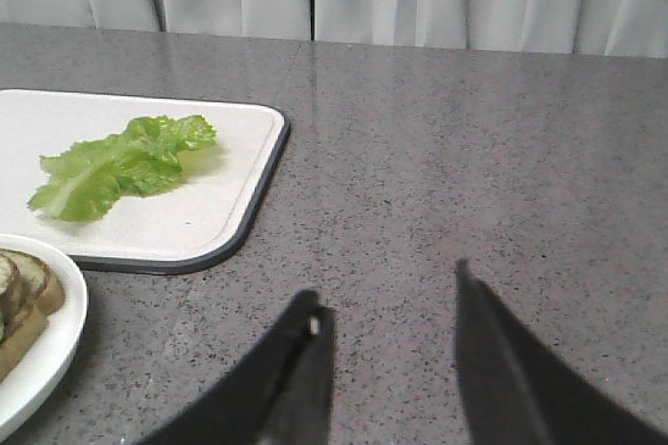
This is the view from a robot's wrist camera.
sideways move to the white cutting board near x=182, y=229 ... left by 0.146 m
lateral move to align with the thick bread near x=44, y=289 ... left by 0.200 m
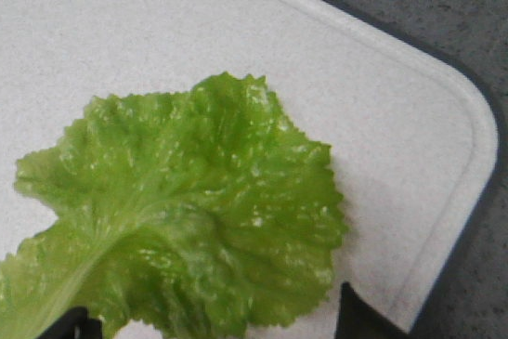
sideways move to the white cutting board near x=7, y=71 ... left by 0.097 m
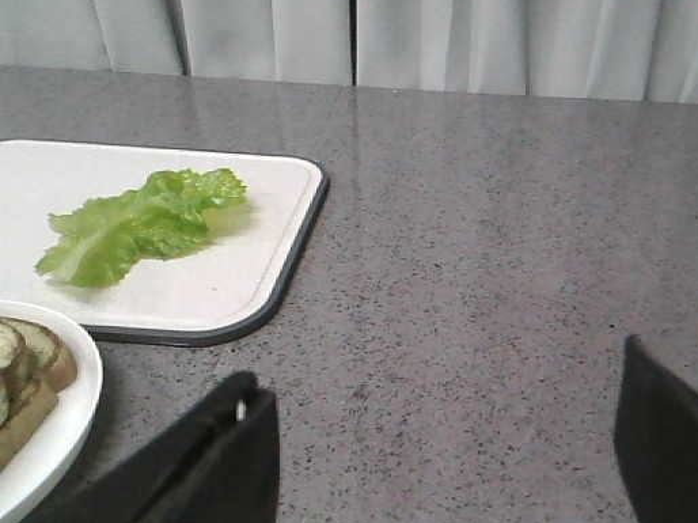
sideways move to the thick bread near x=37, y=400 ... left by 0.200 m
